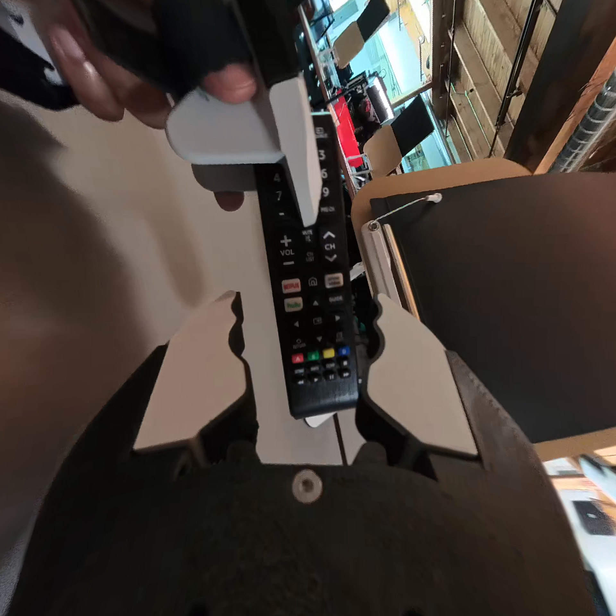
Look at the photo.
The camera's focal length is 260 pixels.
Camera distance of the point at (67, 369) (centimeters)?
12.5
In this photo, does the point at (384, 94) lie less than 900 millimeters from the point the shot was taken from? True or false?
false
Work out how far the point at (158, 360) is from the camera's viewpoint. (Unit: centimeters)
8.4
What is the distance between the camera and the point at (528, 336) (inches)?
10.5
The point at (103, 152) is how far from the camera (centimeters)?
17.4
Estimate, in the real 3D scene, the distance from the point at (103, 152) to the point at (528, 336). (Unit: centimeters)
40.0
